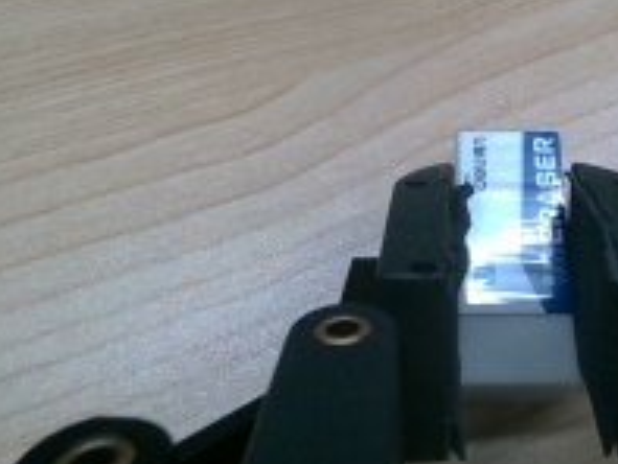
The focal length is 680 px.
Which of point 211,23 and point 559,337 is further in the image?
point 211,23

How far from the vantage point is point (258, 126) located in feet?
0.440

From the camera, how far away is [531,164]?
0.096 metres

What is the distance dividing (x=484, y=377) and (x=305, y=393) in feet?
0.109

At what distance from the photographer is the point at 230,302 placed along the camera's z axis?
11.8 centimetres

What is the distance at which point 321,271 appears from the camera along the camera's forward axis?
0.117 meters

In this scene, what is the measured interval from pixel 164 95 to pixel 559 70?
0.079 m

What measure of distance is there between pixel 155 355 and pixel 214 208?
2.7 centimetres

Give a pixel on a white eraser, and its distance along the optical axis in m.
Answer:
[512, 221], 0.093 m

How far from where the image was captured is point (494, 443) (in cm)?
9.9

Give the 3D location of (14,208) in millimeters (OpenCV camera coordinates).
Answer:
(-52, -5, 135)

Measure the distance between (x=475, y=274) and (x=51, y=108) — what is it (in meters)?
0.095

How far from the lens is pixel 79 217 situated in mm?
131

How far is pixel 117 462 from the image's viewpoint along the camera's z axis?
6.5cm

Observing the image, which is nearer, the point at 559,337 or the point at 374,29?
the point at 559,337

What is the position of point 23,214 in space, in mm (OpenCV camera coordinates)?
(-50, -3, 134)

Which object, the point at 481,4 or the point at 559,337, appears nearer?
the point at 559,337

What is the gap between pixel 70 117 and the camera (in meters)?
0.143
